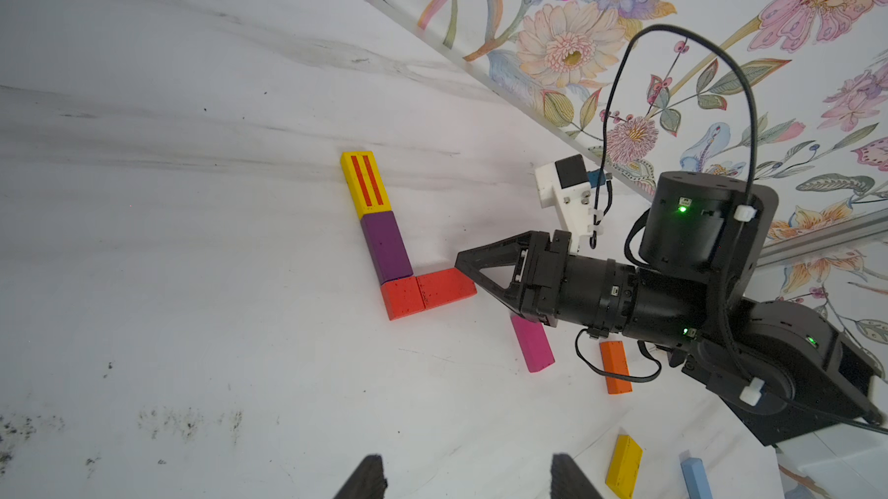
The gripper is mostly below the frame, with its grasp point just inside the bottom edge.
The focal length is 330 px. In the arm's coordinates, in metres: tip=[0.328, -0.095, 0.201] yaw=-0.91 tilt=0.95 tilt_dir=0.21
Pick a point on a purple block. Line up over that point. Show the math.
Purple block: at (379, 224)
Spot straight below the gripper: (339, 440)
Gap right in the picture ≈ 0.010 m
Gap up in the picture ≈ 0.167 m
Picture right, in the arm's axes = (cos(yaw), sin(yaw)) = (cos(-0.91), sin(-0.91)) = (0.614, -0.790)
Picture up, in the arm's axes = (-sin(yaw), cos(yaw)) = (0.790, 0.614)
Move = gap right × picture right + gap up × picture up = 0.010 × (0.614, -0.790) + 0.167 × (0.790, 0.614) = (0.138, 0.095) m
Goal = tip + move = (0.328, -0.095) + (0.138, 0.095) = (0.466, 0.000) m
Distance to move = √(0.138² + 0.095²) = 0.168 m
Lined up to begin with (within 0.02 m)? 0.168 ≥ 0.02, so no
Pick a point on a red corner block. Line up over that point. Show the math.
Red corner block: at (402, 292)
Spot straight below the gripper: (339, 440)
Gap right in the picture ≈ 0.035 m
Gap up in the picture ≈ 0.111 m
Picture right, in the arm's axes = (cos(yaw), sin(yaw)) = (cos(-0.91), sin(-0.91)) = (0.614, -0.790)
Picture up, in the arm's axes = (-sin(yaw), cos(yaw)) = (0.790, 0.614)
Move = gap right × picture right + gap up × picture up = 0.035 × (0.614, -0.790) + 0.111 × (0.790, 0.614) = (0.109, 0.041) m
Goal = tip + move = (0.328, -0.095) + (0.109, 0.041) = (0.437, -0.054) m
Distance to move = √(0.109² + 0.041²) = 0.116 m
Lined up to begin with (within 0.02 m)? 0.116 ≥ 0.02, so no
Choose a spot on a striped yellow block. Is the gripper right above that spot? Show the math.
Striped yellow block: at (369, 195)
Spot straight below the gripper: (339, 440)
Gap right in the picture ≈ -0.001 m
Gap up in the picture ≈ 0.191 m
Picture right, in the arm's axes = (cos(yaw), sin(yaw)) = (cos(-0.91), sin(-0.91)) = (0.614, -0.790)
Picture up, in the arm's axes = (-sin(yaw), cos(yaw)) = (0.790, 0.614)
Move = gap right × picture right + gap up × picture up = -0.001 × (0.614, -0.790) + 0.191 × (0.790, 0.614) = (0.150, 0.118) m
Goal = tip + move = (0.328, -0.095) + (0.150, 0.118) = (0.478, 0.023) m
Distance to move = √(0.150² + 0.118²) = 0.191 m
Lined up (within 0.02 m)? 0.191 ≥ 0.02, so no
